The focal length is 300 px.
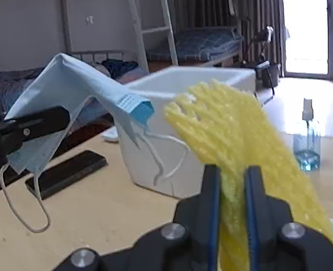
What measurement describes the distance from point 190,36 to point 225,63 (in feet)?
1.822

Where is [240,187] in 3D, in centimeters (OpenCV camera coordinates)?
(2.8, 2.1, 11.3)

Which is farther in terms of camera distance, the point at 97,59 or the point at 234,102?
the point at 97,59

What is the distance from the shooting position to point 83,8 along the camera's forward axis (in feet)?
8.796

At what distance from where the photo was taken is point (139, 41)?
1.882 meters

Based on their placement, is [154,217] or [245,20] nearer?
[154,217]

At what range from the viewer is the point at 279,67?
136.11 inches

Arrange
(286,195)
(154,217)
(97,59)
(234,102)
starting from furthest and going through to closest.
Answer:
(97,59)
(154,217)
(234,102)
(286,195)

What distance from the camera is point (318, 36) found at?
124.30 inches

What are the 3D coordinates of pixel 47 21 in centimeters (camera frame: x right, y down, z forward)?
(-111.6, -96.4, 239.2)

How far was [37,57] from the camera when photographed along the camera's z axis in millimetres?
2398

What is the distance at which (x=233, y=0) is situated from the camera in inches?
121.95

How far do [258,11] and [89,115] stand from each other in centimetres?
266.9

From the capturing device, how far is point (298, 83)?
10.681 ft

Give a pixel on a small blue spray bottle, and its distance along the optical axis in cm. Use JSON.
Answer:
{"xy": [307, 140], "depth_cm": 42.6}

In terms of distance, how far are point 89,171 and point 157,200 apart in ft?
0.538

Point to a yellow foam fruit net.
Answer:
(281, 177)

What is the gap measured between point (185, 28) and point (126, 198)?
384.7cm

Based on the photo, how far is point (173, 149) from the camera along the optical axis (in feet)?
1.283
